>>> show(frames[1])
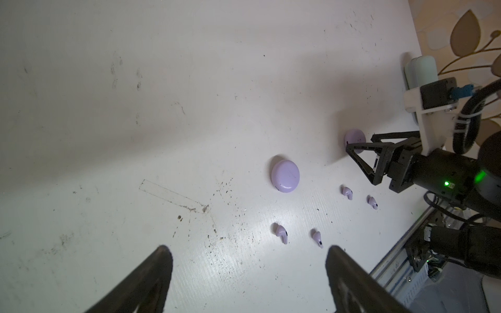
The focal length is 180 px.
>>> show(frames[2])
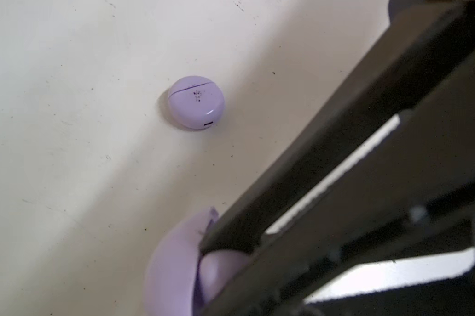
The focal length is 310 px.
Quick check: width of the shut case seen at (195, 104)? Roughly 2.0 inches.
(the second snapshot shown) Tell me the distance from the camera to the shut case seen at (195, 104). I'd say 10.4 inches.
